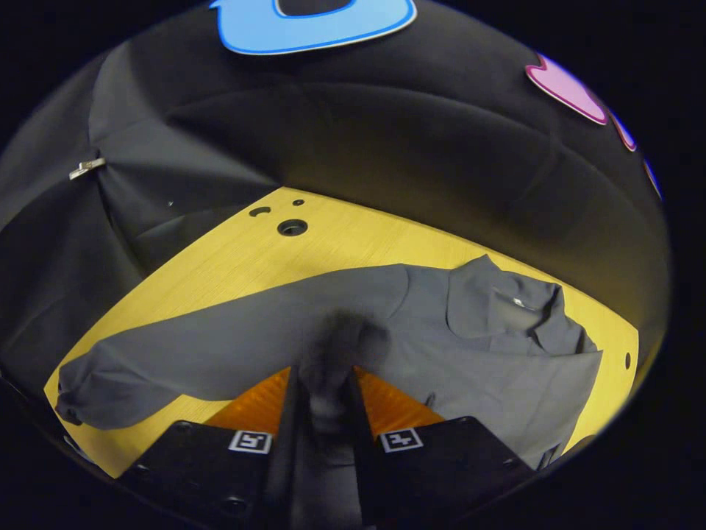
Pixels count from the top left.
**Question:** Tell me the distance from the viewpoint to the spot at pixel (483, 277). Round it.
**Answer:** 12 inches

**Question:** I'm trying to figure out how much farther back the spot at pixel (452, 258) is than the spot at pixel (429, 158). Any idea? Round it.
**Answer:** 3 inches

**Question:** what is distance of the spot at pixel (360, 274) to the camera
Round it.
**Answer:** 12 inches

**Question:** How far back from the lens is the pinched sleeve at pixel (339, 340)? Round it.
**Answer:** 9 inches

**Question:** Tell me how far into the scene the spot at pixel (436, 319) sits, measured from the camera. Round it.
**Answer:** 10 inches

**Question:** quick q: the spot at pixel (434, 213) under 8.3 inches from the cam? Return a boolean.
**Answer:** false

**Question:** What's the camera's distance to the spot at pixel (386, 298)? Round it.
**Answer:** 11 inches

